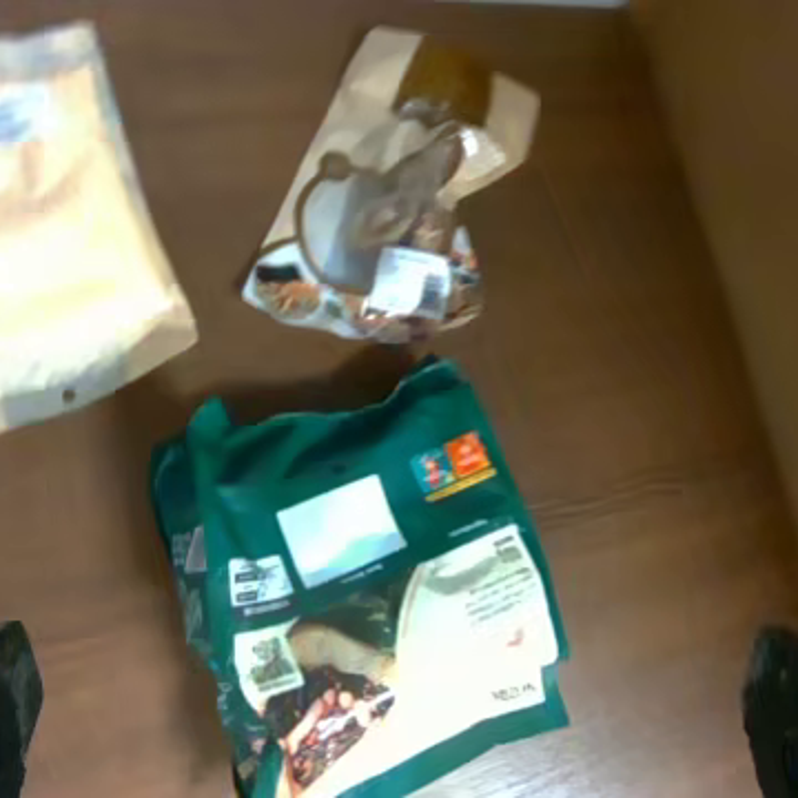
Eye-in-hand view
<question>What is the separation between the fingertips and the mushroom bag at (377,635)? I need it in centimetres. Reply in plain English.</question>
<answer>Straight-line range from the fingertips to the mushroom bag at (377,635): 28.0 centimetres.</answer>
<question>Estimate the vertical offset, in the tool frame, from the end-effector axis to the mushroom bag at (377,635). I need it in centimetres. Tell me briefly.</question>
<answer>Go 18.8 centimetres down.</answer>
